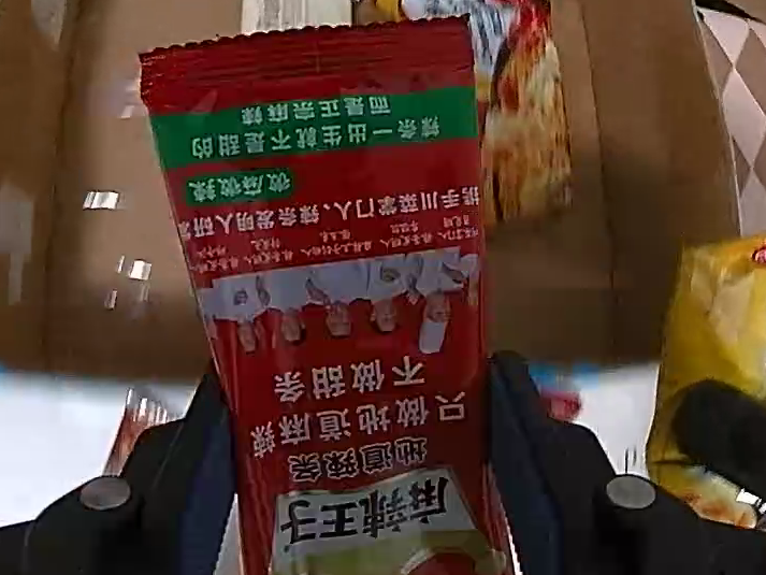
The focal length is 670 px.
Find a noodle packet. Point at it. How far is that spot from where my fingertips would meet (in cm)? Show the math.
Where the fingertips would meet: pixel (352, 364), depth ≈ 13.1 cm
Noodle packet: pixel (318, 158), depth ≈ 9.9 cm
Forward = object depth − fingertip depth = 9.9 − 13.1 = -3.2 cm
Right of the fingertips ≈ -0.5 cm
Down from the fingertips ≈ -4.0 cm
Total distance = √(forward² + right² + down²) = √((-3.2)² + (-0.5)² + (-4.0)²) = 5.1 cm
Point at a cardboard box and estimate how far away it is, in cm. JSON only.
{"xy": [74, 270], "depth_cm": 30.6}
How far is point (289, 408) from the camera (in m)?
0.101
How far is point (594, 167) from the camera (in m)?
0.375
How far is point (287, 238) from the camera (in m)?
0.098
